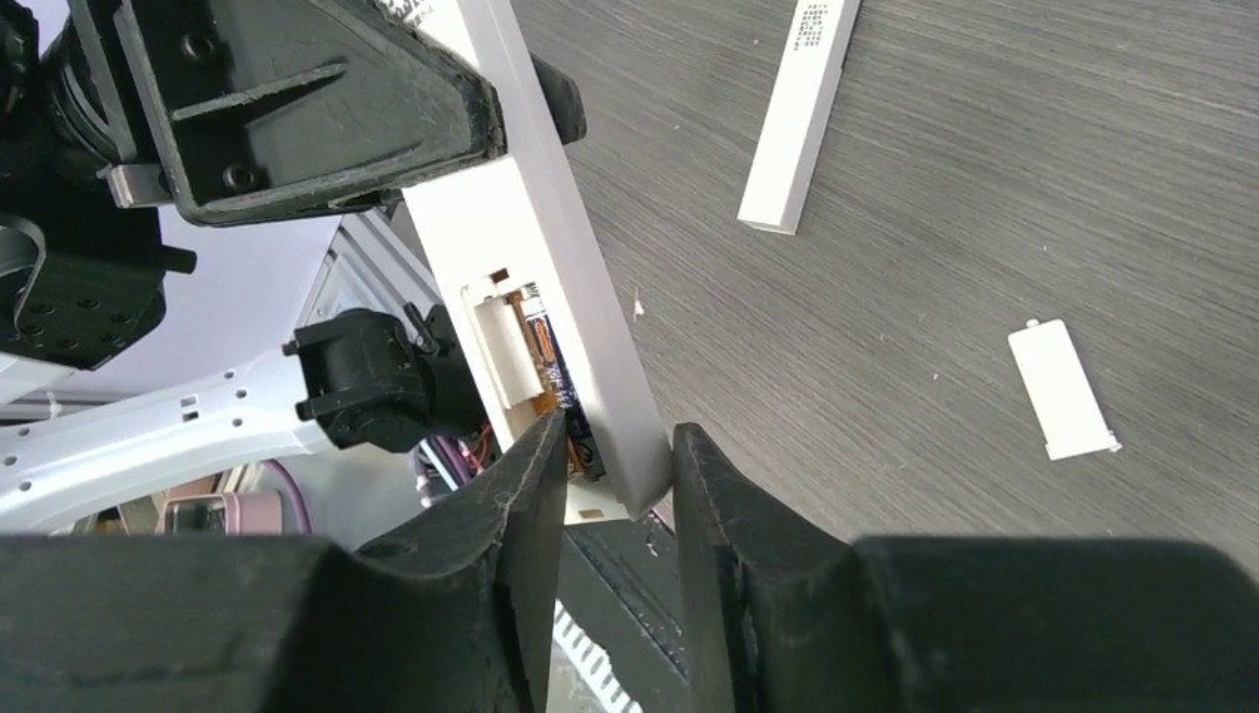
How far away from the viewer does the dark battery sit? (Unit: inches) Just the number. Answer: 5.5
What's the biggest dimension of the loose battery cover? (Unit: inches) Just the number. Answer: 2.5
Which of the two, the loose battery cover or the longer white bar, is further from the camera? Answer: longer white bar
